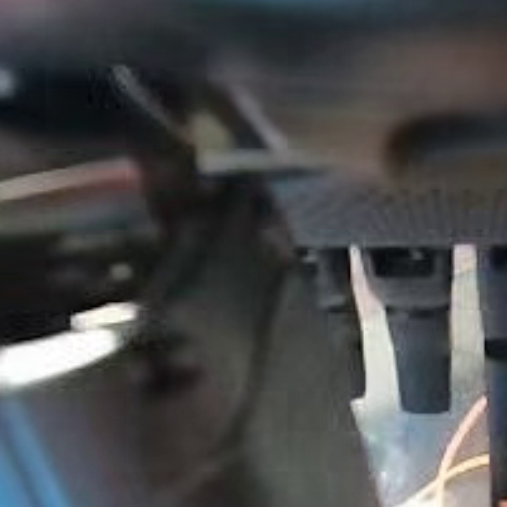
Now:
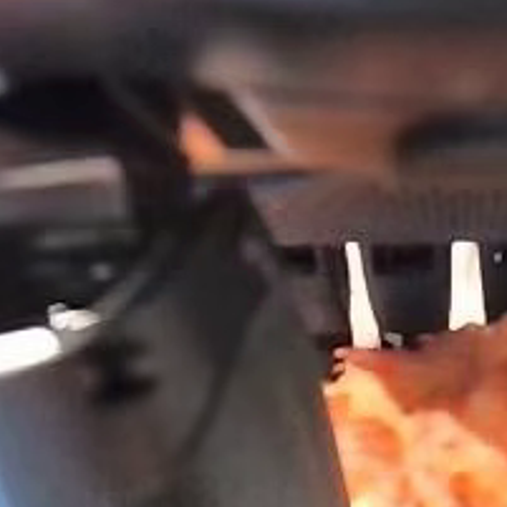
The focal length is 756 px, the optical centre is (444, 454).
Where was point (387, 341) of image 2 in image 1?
moved
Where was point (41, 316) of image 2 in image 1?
on the gripper
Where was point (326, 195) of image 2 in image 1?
on the gripper
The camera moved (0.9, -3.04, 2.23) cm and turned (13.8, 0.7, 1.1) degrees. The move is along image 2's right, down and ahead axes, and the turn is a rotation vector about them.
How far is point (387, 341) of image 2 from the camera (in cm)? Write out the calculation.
In image 1: it moved, so can't triangulate
Estimated depth ~ 12.4 cm
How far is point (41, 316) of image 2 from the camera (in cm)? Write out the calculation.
In image 1: it moves with the camera, so can't triangulate
Estimated depth ~ 4.8 cm
